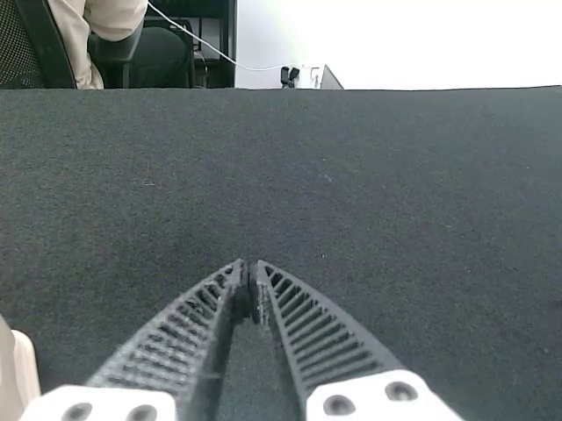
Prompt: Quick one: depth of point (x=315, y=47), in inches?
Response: Roughly 58.1 in from the viewpoint.

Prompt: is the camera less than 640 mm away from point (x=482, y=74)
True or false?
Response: False.

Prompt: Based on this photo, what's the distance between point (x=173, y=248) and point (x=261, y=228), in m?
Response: 0.059 m or so.

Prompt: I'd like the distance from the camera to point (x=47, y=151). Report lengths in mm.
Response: Close to 308 mm.

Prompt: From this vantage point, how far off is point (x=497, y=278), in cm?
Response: 25.8 cm.

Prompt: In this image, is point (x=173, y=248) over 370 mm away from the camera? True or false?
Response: False.

